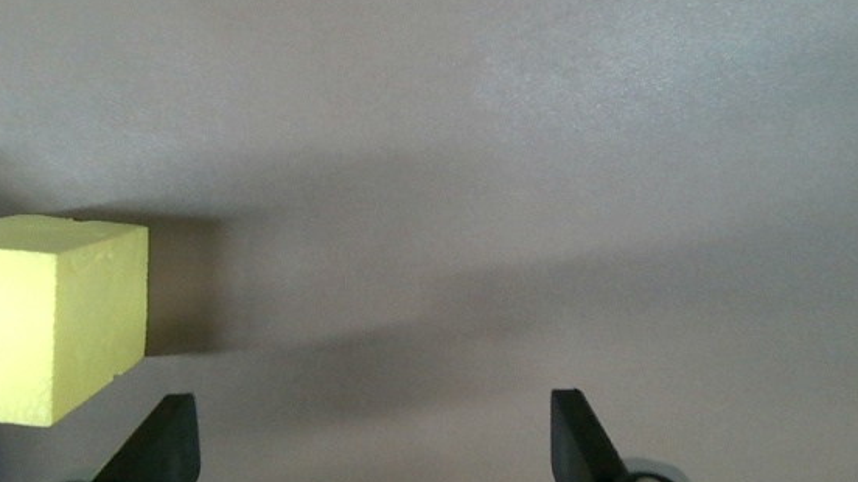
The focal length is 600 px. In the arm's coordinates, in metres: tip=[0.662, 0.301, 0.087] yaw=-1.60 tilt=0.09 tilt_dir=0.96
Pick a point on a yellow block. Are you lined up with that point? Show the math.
Yellow block: at (30, 302)
Spot straight below the gripper: (403, 306)
Offset right in the image: about -0.119 m
Offset up in the image: about 0.019 m
Image right, in the arm's axes = (cos(yaw), sin(yaw)) = (cos(-1.60), sin(-1.60)) = (-0.029, -1.000)
Image up, in the arm's axes = (-sin(yaw), cos(yaw)) = (1.000, -0.029)
Move = offset right * image right + offset up * image up = -0.119 * (-0.029, -1.000) + 0.019 * (1.000, -0.029) = (0.022, 0.118) m
New position = tip + move = (0.662, 0.301) + (0.022, 0.118) = (0.684, 0.419) m
Length of the move = sqrt(0.022^2 + 0.118^2) = 0.120 m
Lined up (within 0.02 m)? 0.120 >= 0.02, so no
